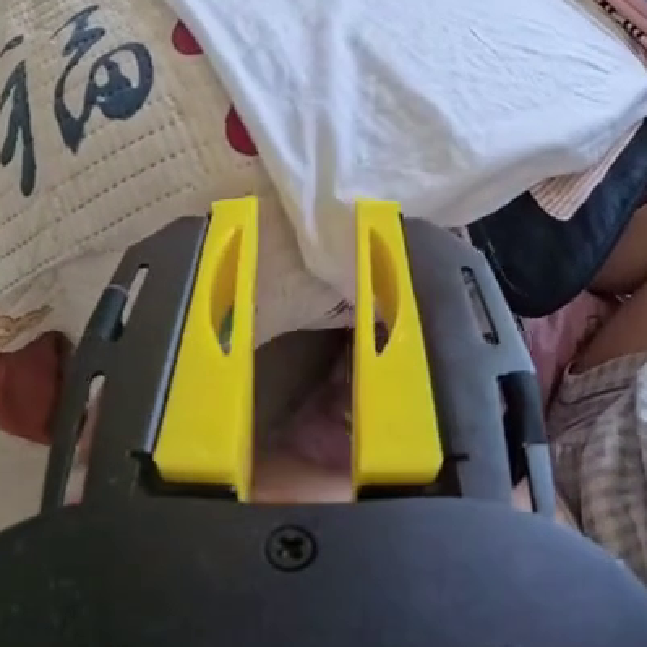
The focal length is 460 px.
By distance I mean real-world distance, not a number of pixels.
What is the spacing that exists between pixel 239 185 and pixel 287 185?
0.93 inches

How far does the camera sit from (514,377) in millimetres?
81

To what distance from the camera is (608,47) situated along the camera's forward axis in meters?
0.43

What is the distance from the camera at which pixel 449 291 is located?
93 millimetres

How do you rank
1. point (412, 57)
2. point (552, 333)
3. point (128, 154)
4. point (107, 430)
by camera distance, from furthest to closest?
1. point (552, 333)
2. point (412, 57)
3. point (128, 154)
4. point (107, 430)

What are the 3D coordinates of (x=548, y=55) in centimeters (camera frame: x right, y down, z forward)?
(21.3, -22.9, 33.7)

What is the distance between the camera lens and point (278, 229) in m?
0.20

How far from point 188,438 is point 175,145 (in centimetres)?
15.9

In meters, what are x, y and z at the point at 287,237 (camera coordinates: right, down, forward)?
(-0.016, -0.039, 0.207)

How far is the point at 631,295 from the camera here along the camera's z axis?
64.2cm

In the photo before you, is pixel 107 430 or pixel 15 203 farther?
pixel 15 203

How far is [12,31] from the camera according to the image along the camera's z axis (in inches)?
8.19

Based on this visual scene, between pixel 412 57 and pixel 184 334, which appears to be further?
pixel 412 57

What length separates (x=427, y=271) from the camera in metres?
0.10

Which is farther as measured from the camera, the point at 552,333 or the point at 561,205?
the point at 552,333

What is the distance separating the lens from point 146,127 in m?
0.19

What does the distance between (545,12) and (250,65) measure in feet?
1.40

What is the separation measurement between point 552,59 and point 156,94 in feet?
1.16

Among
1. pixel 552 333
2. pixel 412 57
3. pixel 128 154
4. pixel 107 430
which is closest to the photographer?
pixel 107 430

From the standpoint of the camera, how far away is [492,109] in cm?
25.8

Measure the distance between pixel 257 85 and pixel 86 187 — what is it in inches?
3.79

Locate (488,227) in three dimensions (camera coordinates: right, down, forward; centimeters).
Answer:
(10.1, -5.4, 26.3)

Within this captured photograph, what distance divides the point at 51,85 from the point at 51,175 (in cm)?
5.5
